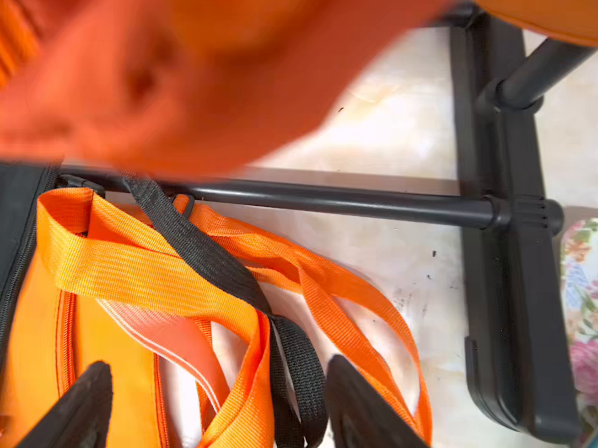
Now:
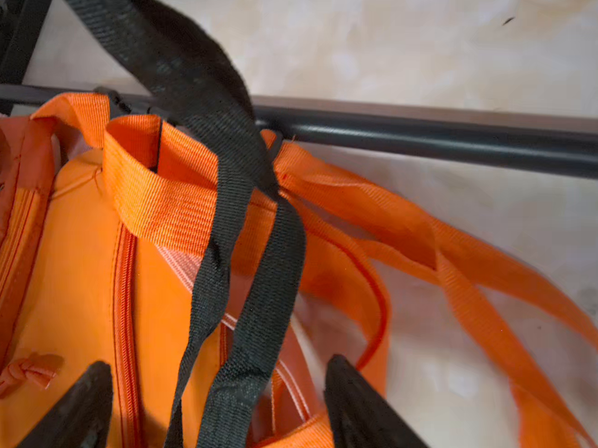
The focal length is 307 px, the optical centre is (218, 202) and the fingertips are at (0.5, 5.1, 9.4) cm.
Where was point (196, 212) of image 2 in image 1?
[114, 264]
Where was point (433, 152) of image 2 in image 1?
[299, 206]
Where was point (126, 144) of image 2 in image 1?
[58, 214]
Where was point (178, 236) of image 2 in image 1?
[97, 285]
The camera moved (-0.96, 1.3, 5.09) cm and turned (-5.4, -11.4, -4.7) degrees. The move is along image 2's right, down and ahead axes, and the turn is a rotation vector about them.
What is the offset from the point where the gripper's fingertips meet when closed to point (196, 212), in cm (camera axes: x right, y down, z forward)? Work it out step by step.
In image 1: (114, 264)
Lens distortion: small, but non-square pixels can throw off triangulation
Estimated depth ≈ 17.1 cm
Right of the camera = (x − centre x) × depth ÷ focal length = (196 − 218) × 17.1 ÷ 307 = -1.2 cm
Down from the camera = (y − centre y) × depth ÷ focal length = (212 − 202) × 17.1 ÷ 307 = 0.6 cm
From the fingertips = (right, down, depth) − fingertips = (-1.2, 0.6, 17.1) − (0.5, 5.1, 9.4) = (-1.7, -4.5, 7.7) cm
If I closed now, would that point be between the fingertips? no
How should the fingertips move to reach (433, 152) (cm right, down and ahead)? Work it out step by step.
In image 1: (299, 206)
Lens distortion: small
Without the rotation = (299, 206) rotated by (5.4, 11.4, 4.7) degrees = (370, 186)
Shift in x = 370 − 433 = -63 px
Pixels from centre = 370 − 218 = 152 px
Depth = (focal length × move right − pixels from centre × move ahead) ÷ shift = (307 × (-0.96) − 152 × 5.09) ÷ (-63) = (-294.72 − 773.68) ÷ (-63) = -1068.4 ÷ (-63) = 17.0 cm
Right of the camera ≈ 11.9 cm
Down from the camera ≈ -2.6 cm
From the fingertips = (right, down, depth) − fingertips = (11.9, -2.6, 17.0) − (0.5, 5.1, 9.4) = (11.4, -7.7, 7.6) cm
If I closed now, would that point be between the fingertips? no
